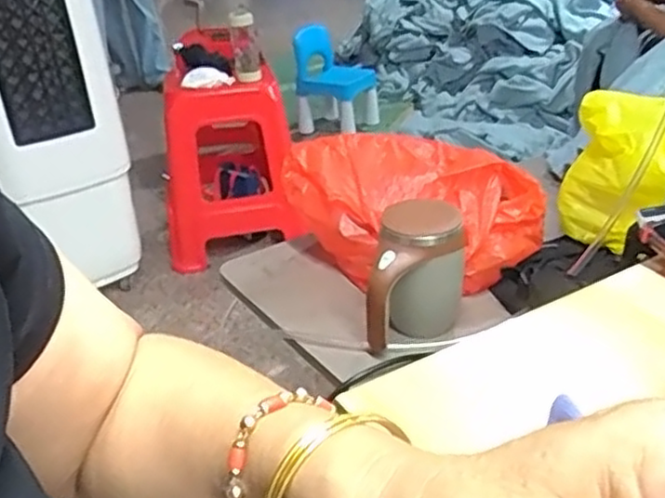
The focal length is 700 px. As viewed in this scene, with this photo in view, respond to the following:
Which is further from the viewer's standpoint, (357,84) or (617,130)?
(357,84)

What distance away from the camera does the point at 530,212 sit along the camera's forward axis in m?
0.84

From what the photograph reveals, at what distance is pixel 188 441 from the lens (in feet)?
0.90

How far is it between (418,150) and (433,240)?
0.753 feet

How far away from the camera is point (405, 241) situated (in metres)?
0.71

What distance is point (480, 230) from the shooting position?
32.04 inches

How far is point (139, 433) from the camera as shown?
0.29 m

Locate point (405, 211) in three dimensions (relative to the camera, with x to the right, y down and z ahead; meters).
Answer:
(0.077, -0.039, 0.729)

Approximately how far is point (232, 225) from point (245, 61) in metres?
0.43

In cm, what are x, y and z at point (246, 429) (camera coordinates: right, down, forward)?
(-3.0, 6.4, 25.1)

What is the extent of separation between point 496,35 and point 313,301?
221.3 cm

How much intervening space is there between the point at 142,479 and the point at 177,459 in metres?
0.02

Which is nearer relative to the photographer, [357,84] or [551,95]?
[551,95]

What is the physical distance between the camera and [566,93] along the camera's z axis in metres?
2.48

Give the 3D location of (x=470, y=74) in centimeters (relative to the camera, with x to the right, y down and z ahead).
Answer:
(54.0, -67.9, 272.5)

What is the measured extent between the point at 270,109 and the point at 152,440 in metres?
1.60

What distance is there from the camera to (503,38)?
2.78 m

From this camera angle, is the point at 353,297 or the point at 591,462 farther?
the point at 353,297

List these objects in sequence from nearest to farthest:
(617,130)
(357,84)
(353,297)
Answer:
(617,130), (353,297), (357,84)

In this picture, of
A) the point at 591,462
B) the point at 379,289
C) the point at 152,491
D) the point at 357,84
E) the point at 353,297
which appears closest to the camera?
the point at 591,462

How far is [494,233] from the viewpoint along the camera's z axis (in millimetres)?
835

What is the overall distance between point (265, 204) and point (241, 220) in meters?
0.08

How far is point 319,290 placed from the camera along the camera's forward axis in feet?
2.98
